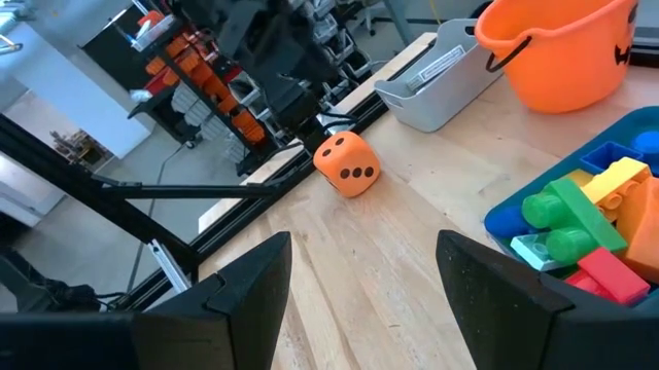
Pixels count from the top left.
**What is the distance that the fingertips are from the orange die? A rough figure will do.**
407 mm

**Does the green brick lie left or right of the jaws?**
Right

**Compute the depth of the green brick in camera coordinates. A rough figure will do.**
252 mm

